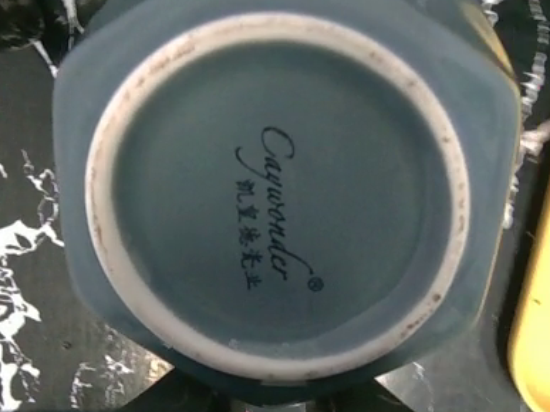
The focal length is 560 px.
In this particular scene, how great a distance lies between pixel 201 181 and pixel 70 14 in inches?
7.36

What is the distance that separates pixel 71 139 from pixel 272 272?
29mm

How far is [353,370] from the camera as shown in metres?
0.077

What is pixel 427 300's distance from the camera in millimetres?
69

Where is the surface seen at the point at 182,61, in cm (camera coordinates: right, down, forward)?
(-1.0, -1.6, 6.2)

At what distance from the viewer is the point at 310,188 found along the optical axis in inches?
2.59

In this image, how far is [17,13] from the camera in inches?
7.98

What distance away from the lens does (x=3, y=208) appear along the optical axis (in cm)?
23.1

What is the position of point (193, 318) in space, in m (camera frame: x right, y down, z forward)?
(-0.010, 0.015, 0.071)

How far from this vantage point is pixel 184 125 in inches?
2.56

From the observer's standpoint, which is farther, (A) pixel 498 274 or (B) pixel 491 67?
(A) pixel 498 274

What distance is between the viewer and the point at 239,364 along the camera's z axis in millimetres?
73

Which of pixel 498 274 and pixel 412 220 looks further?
pixel 498 274

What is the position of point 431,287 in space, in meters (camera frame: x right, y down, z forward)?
(0.020, 0.010, 0.068)

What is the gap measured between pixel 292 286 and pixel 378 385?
33 mm

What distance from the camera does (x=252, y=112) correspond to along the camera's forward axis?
0.209ft

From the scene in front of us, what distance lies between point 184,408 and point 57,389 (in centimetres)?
18.5

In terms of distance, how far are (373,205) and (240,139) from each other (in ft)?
0.057

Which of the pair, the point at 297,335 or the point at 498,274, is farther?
the point at 498,274

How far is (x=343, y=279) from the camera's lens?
6.9 cm
